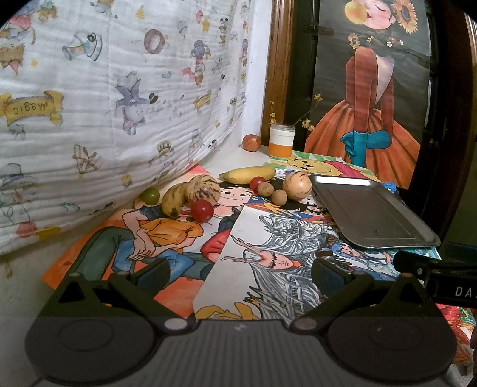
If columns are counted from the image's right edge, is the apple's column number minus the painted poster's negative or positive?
positive
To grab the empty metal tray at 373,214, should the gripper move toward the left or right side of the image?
right
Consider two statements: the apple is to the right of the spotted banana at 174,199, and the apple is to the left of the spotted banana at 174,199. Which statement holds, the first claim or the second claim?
the first claim
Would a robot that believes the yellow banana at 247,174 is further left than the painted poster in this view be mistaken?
no
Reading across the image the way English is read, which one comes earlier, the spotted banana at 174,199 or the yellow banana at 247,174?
the spotted banana
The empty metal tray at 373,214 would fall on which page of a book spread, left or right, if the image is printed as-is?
right
